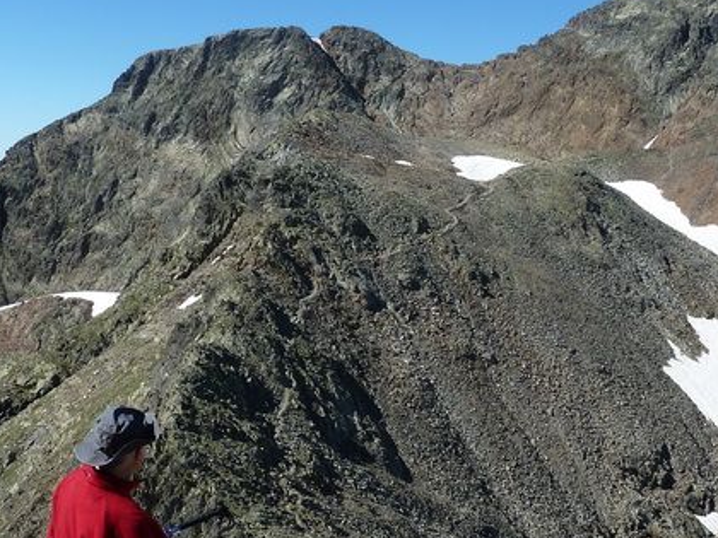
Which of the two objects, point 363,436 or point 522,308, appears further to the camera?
point 522,308

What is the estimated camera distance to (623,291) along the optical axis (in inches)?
1843

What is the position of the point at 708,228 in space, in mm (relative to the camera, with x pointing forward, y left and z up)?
(68108, -29328, 3458)

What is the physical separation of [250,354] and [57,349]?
19.3 meters

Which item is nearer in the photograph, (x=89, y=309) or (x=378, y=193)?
(x=378, y=193)

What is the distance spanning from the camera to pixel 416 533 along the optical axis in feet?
76.5

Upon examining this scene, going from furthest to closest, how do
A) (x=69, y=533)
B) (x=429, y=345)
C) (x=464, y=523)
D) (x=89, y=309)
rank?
(x=89, y=309), (x=429, y=345), (x=464, y=523), (x=69, y=533)

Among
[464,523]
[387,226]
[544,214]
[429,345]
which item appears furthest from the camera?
[544,214]

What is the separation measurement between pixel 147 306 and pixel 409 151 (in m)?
29.5

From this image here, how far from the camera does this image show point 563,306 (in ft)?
137

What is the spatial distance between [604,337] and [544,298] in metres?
3.65

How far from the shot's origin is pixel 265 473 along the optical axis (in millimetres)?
22443

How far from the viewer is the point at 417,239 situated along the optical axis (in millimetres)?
42012

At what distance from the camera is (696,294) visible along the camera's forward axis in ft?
167

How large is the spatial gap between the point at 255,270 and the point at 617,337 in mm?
19623

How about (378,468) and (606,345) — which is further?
(606,345)

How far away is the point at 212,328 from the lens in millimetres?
29634

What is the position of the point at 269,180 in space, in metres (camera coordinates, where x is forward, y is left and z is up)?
(44.47, 4.63, 4.56)

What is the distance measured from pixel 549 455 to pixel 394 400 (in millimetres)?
7171

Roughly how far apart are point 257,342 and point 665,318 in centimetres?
2774

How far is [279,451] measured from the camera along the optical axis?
79.4 ft

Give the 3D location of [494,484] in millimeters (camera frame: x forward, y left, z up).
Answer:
(29775, -5026, -7979)

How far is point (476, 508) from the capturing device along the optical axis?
1087 inches
